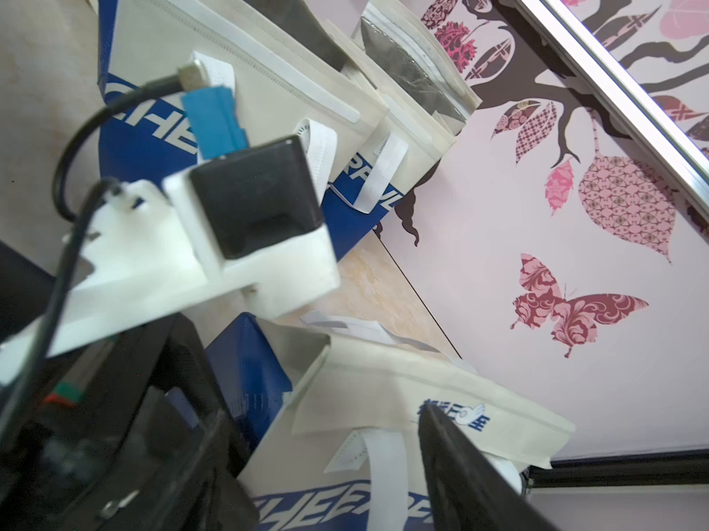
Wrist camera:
**depth of the spot at pixel (348, 147)
a: 0.06 m
b: 0.26 m
c: 0.13 m
d: 0.55 m**
b

**How far back from the lens is the spot at pixel (588, 369)?
a: 0.59 m
b: 0.35 m**
a

**Along the camera's viewing axis, how much farther is the spot at pixel (318, 52) than the spot at pixel (278, 268)?
a: 0.22 m
b: 0.34 m
c: 0.15 m**
c

**Report the depth value at the spot at pixel (41, 372).
a: 0.03 m
b: 0.07 m
c: 0.02 m
d: 0.13 m**
b

**Which is nearest the camera out of the spot at pixel (100, 193) and the spot at pixel (573, 199)?
a: the spot at pixel (573, 199)
b: the spot at pixel (100, 193)**
b

